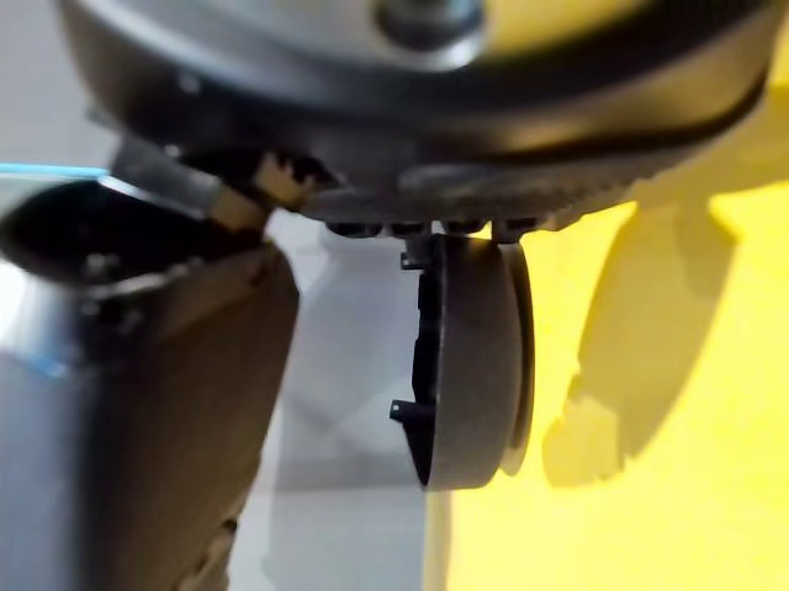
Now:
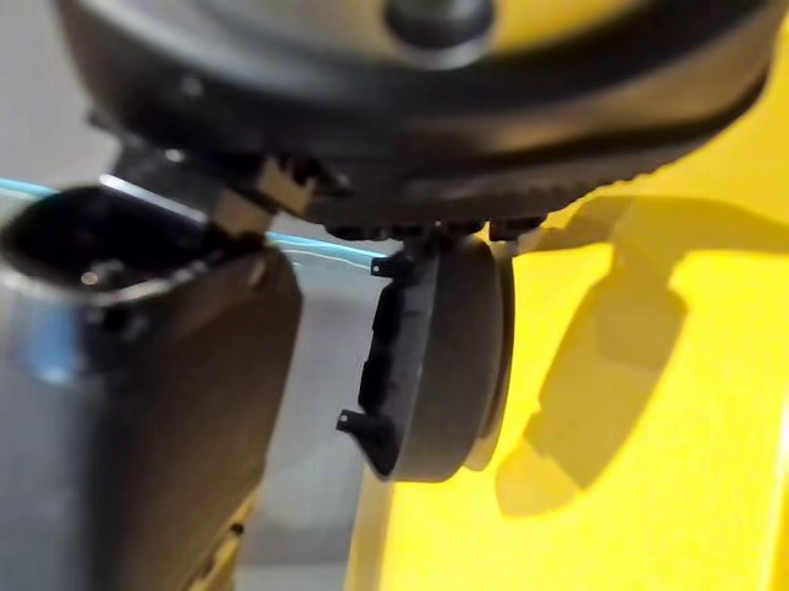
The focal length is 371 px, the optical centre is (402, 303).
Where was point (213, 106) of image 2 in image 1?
on the gripper
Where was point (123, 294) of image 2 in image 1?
on the gripper
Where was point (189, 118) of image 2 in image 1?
on the gripper
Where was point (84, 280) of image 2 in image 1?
on the gripper
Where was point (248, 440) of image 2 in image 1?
on the gripper
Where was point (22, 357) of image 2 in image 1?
moved
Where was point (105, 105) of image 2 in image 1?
on the gripper
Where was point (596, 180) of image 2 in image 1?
on the gripper
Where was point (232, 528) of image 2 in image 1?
on the gripper
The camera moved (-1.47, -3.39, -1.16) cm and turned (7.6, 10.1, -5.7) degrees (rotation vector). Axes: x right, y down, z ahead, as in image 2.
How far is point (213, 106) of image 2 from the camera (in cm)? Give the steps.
In image 1: it moves with the camera, so can't triangulate
Depth by eye ~ 4.6 cm
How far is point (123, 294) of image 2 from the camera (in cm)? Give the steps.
In image 1: it moves with the camera, so can't triangulate
Depth by eye ~ 4.0 cm
